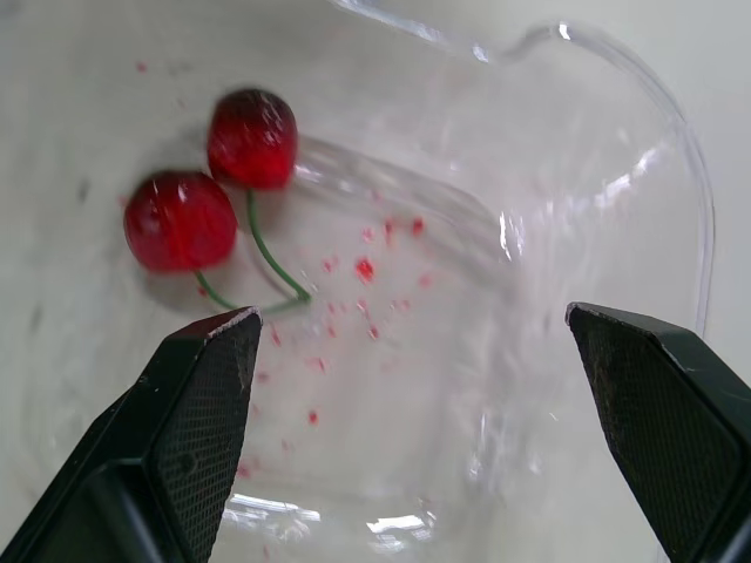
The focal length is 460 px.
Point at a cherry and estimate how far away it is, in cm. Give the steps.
Pixel: (181, 223)
Endpoints: (180, 173), (180, 270)
Size in pixels = 270 − 173 = 97 px
Physical size ≈ 2.8 cm
Depth = focal length × physical size / size in pixels = 460 × 2.8 / 97 = 13.3 cm
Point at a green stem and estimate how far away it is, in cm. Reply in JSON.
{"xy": [303, 298], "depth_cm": 15.2}
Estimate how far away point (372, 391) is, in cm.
15.4
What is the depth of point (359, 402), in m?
0.153
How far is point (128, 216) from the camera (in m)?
0.126
